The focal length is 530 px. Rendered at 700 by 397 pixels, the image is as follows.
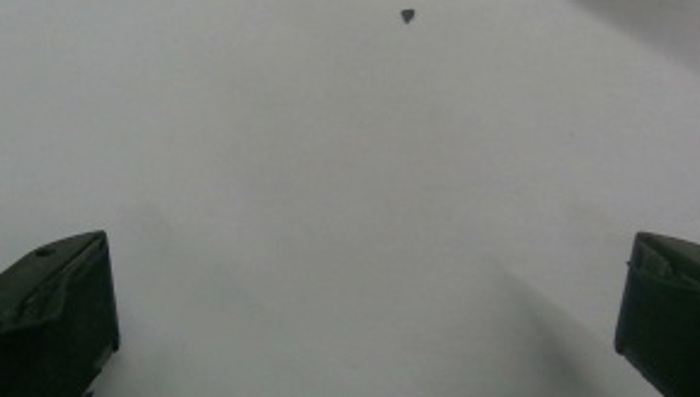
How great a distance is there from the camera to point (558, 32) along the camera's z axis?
0.15 meters

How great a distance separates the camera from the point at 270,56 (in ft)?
0.46

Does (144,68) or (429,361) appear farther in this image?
(144,68)

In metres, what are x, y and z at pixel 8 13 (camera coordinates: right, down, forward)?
(-0.092, -0.050, 0.138)

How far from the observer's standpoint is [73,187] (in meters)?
0.12

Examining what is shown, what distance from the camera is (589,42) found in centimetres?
14.8

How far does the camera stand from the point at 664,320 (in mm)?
79

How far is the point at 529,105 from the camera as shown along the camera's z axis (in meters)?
0.14

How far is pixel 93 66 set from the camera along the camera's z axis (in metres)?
0.13

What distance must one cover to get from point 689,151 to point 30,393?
149 mm

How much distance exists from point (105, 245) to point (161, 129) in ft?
0.17

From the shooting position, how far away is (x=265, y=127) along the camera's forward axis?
0.427 feet

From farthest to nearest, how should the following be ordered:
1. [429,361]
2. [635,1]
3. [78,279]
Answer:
[635,1], [429,361], [78,279]

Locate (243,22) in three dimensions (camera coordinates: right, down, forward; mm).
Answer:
(-29, -47, 143)

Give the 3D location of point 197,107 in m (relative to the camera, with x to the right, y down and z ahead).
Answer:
(-0.038, -0.023, 0.131)

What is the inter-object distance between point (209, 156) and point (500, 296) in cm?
7.5

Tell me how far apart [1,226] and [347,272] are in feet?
0.26

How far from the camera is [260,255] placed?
0.12 m

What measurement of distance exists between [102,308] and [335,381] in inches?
1.93

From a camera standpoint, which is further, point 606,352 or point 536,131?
point 536,131

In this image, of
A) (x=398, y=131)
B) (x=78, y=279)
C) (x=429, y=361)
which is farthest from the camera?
(x=398, y=131)

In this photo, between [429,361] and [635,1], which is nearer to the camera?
[429,361]

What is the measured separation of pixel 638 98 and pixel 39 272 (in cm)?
14.2
